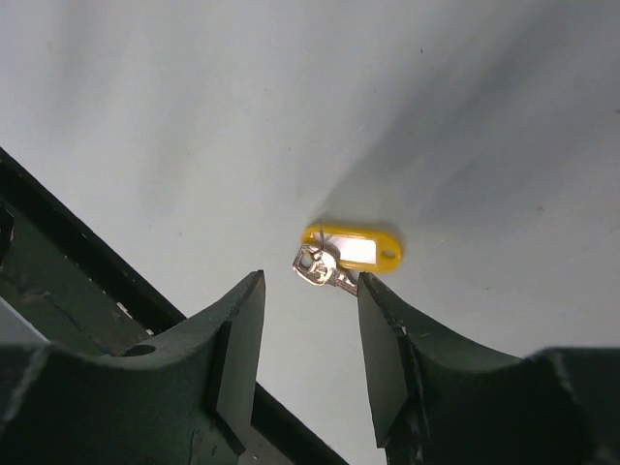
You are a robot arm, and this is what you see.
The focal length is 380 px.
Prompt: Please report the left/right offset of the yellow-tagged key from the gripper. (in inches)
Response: right: 1.1

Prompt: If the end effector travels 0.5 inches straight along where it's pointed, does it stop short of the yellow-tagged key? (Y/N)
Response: Y

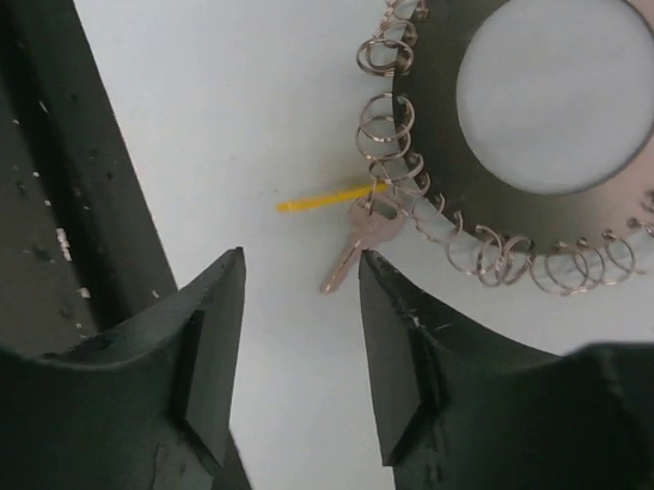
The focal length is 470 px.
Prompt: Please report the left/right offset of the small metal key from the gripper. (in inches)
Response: right: 1.2

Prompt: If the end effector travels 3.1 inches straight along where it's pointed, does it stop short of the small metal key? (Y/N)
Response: N

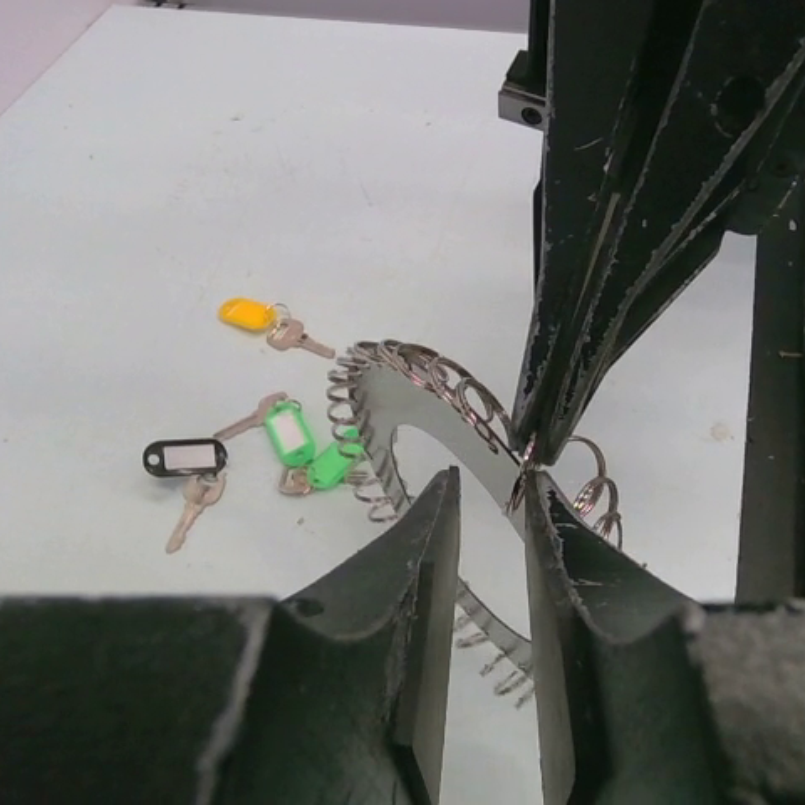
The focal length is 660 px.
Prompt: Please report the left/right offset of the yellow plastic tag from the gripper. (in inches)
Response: left: 6.9

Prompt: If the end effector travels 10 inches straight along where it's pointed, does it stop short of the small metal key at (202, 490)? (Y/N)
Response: N

